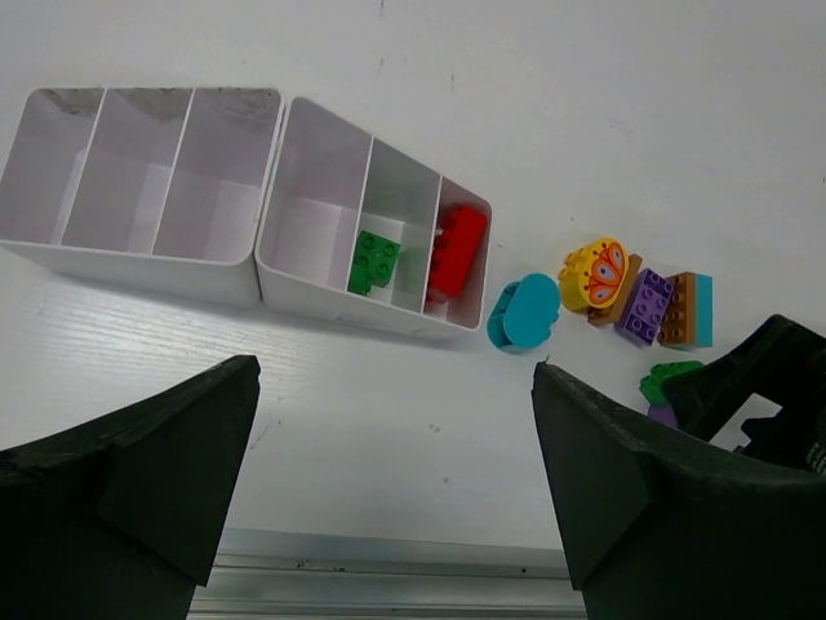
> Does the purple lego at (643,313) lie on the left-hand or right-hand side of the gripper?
right
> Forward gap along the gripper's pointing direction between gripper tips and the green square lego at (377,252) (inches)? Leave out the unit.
7.5
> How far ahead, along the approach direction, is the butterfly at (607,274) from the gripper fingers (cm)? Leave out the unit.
21.0
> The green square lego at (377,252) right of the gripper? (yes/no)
No.
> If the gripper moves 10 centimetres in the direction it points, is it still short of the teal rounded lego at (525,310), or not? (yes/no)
Yes.
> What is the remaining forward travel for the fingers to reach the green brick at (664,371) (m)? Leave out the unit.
0.158
